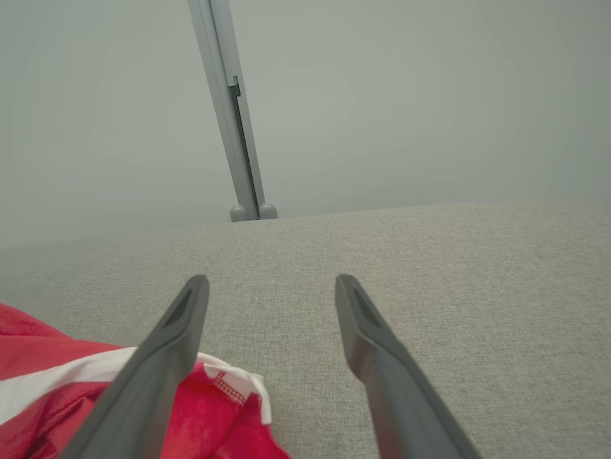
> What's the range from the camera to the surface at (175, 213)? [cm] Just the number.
75.3
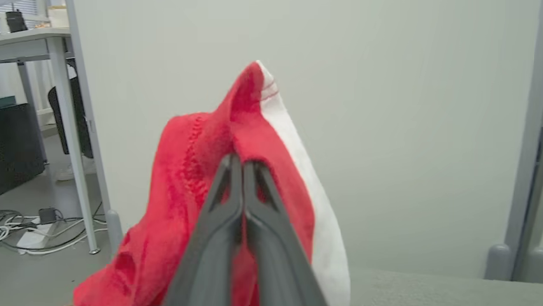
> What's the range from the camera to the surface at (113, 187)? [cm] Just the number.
84.1
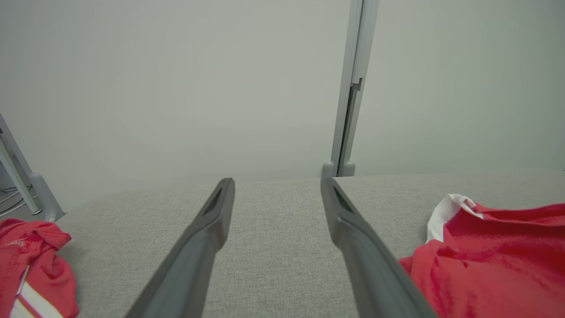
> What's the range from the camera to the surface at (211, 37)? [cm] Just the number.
53.7
